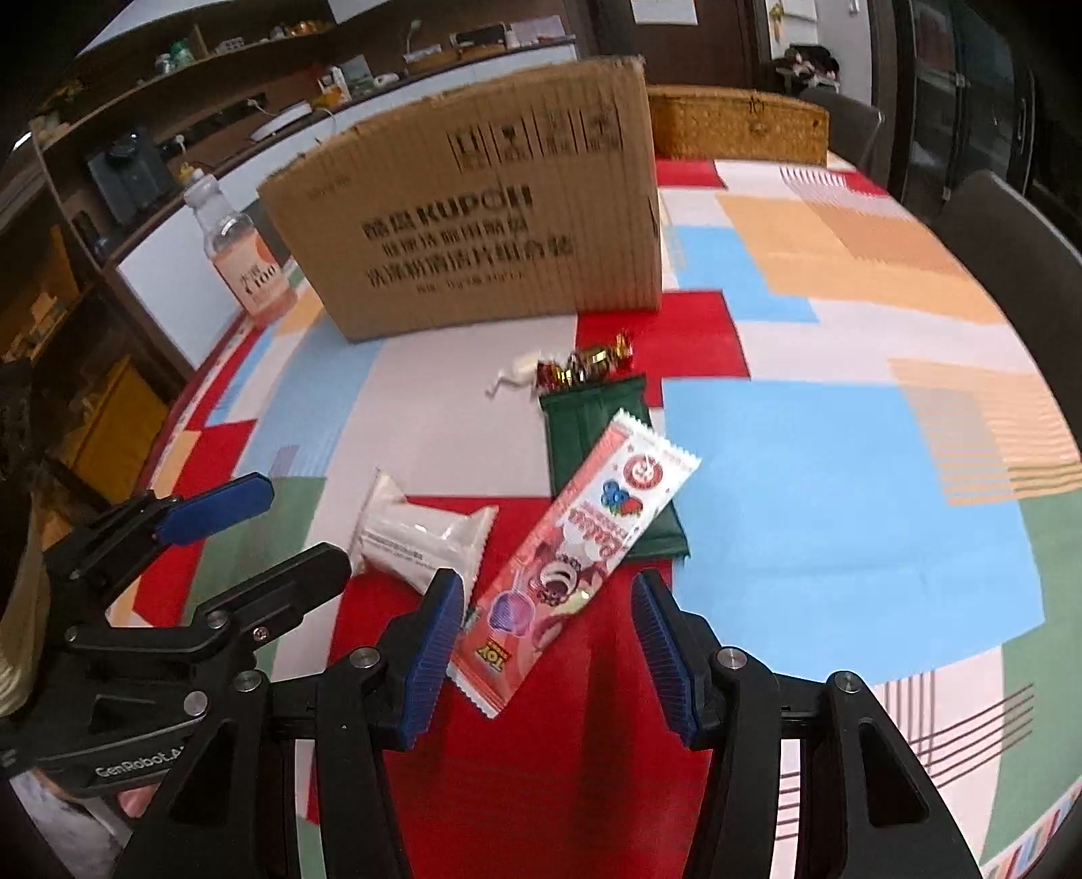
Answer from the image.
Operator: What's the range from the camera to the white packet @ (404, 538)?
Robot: Maybe 15.7 cm.
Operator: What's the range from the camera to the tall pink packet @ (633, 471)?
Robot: Maybe 15.4 cm.
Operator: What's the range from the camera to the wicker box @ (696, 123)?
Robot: Maybe 35.8 cm.
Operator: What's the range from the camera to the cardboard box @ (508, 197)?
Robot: Maybe 18.1 cm.
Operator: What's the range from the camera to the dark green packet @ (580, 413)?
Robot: Maybe 19.4 cm.
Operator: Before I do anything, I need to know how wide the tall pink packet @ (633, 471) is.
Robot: My estimate is 3.3 cm.
